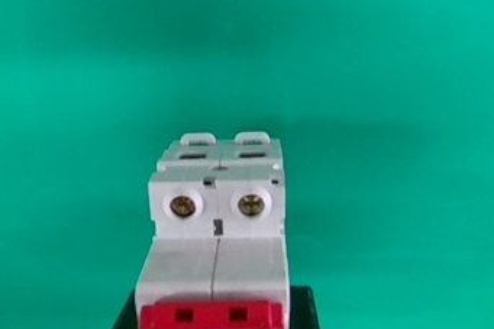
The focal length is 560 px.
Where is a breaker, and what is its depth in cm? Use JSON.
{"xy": [213, 283], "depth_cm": 13.3}
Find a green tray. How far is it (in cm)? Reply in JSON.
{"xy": [477, 67], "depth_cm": 19.7}
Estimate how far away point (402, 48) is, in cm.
19.7
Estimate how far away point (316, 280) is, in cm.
22.7
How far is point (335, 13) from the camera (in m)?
0.20
